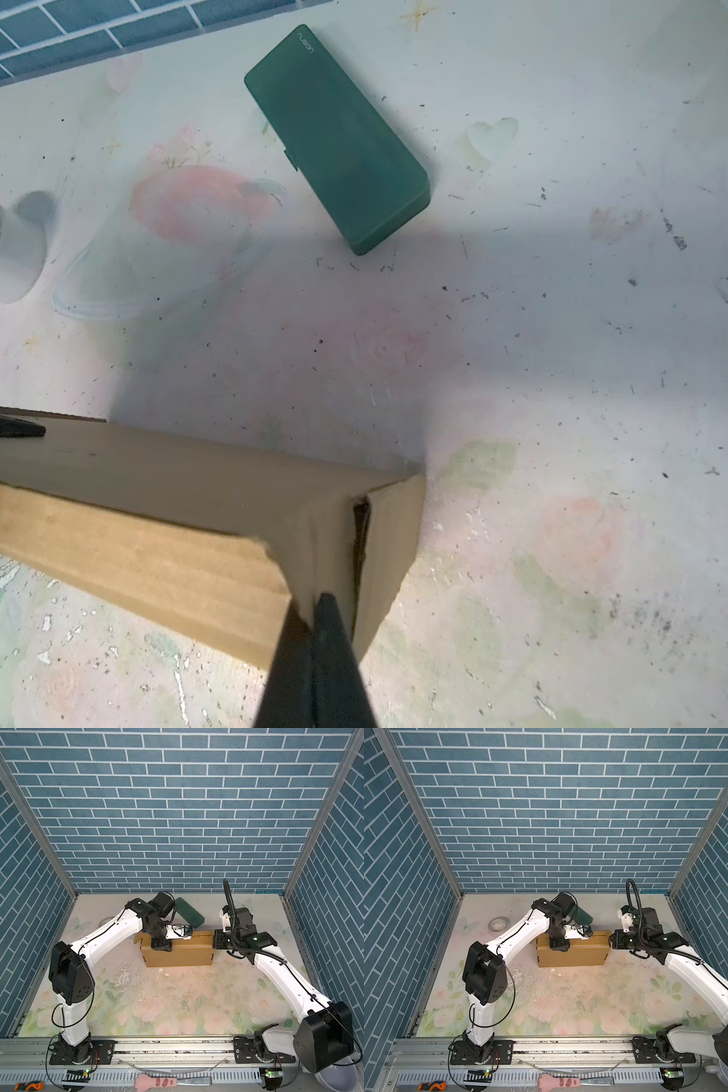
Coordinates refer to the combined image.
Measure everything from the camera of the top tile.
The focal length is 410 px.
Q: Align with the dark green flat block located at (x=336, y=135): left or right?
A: Right
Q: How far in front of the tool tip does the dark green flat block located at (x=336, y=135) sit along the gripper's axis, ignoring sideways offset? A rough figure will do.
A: 30 centimetres
